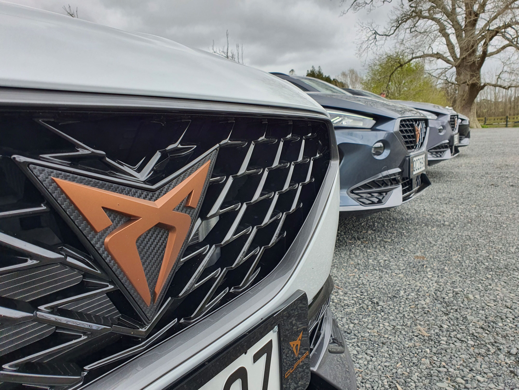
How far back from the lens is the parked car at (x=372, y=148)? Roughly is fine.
About 295 cm.
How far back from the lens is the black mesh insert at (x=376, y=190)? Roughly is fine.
About 298 cm.
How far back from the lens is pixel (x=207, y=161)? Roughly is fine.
About 108 cm.
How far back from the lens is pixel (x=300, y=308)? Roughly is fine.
About 128 cm.
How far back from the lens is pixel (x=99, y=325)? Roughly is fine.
About 95 cm.
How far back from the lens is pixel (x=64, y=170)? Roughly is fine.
About 90 cm.
